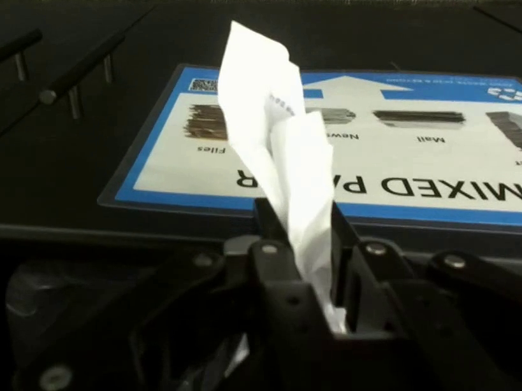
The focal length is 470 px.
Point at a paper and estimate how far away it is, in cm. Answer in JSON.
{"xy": [298, 179], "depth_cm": 14.5}
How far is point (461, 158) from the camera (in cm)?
28.6
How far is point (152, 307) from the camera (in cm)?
10.1
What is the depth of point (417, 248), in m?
0.211
